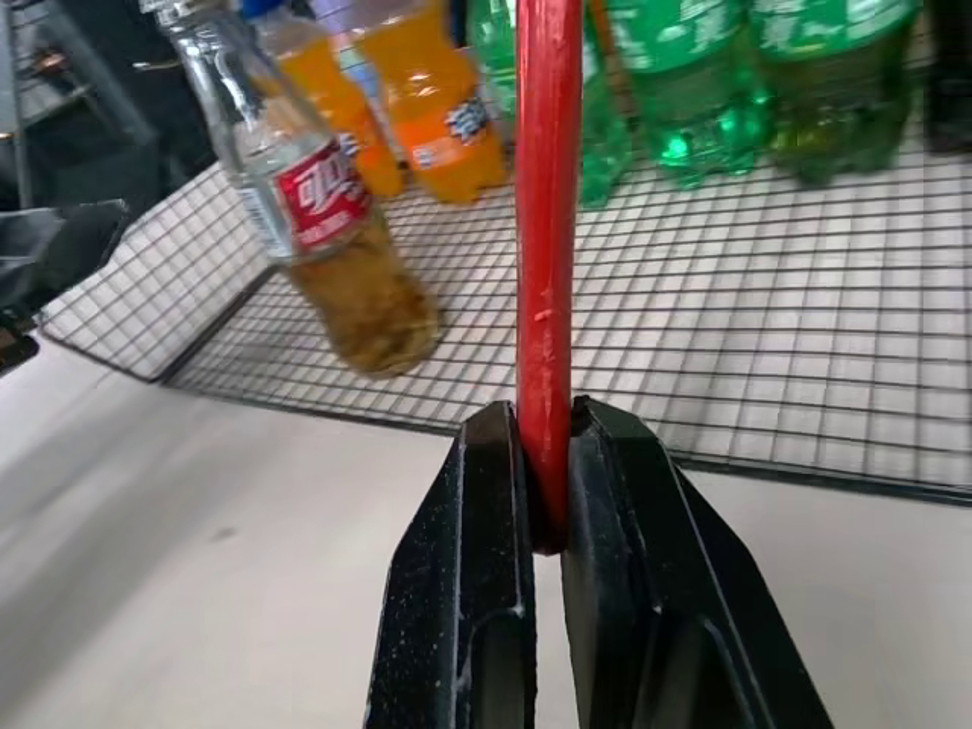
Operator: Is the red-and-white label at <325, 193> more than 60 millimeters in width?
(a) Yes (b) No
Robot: b
